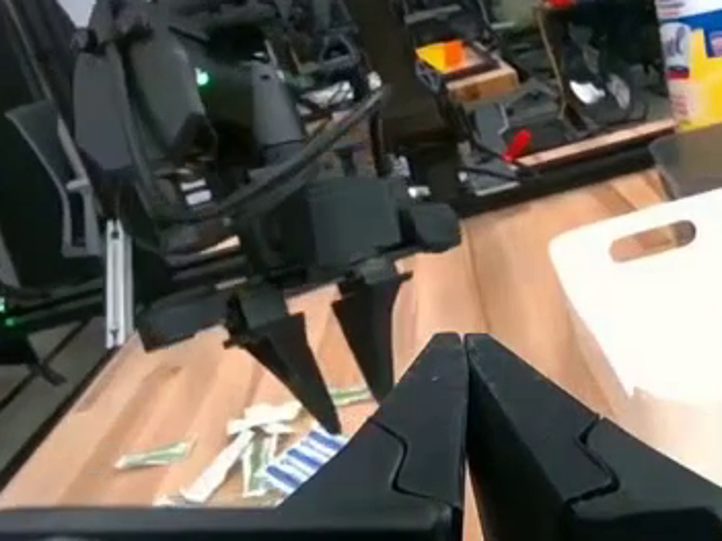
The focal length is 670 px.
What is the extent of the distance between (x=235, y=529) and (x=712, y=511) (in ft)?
0.085

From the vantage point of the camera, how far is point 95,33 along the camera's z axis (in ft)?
1.001

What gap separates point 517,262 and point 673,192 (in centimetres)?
16.0

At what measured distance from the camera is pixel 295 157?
1.098 ft

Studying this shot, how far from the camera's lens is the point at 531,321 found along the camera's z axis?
496 millimetres

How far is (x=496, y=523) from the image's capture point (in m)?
0.083

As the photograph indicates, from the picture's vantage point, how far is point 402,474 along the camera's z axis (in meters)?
0.063

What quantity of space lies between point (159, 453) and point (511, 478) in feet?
1.503

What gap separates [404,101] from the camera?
2.253 feet

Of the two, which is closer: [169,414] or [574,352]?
[574,352]

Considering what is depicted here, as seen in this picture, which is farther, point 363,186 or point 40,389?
point 40,389

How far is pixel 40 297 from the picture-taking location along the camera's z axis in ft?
2.929

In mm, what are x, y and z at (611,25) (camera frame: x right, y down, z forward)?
(1363, -1327, 3483)

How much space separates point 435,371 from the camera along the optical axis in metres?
0.089

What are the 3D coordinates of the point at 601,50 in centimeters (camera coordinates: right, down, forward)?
(128.4, -117.1, 342.8)

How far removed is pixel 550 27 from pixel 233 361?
11.288 feet

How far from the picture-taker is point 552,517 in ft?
0.200

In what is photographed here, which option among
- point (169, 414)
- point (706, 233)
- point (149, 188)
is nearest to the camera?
point (149, 188)

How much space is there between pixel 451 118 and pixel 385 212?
408 mm

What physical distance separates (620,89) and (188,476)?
3328 millimetres

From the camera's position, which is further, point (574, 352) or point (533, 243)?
point (533, 243)

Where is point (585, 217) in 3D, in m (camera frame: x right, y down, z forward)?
(0.224, -0.053, 0.649)

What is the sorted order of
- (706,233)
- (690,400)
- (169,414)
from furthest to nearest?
(169,414), (706,233), (690,400)
